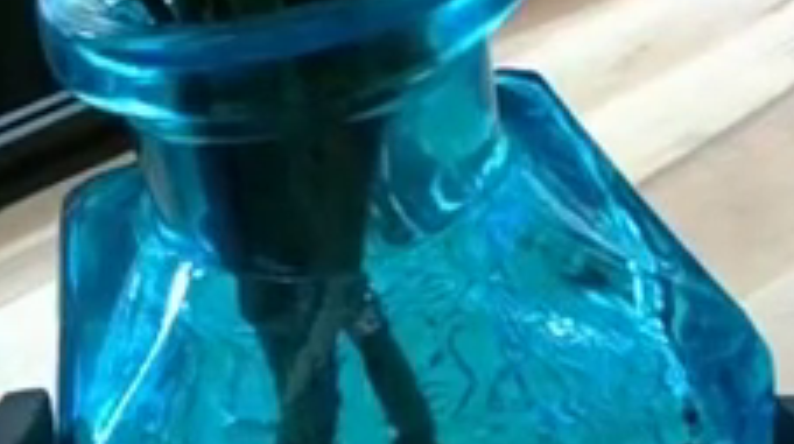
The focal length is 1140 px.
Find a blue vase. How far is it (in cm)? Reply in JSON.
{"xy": [417, 372], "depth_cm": 9.4}
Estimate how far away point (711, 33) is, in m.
0.35
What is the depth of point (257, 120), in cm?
8.7
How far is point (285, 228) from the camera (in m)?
0.09
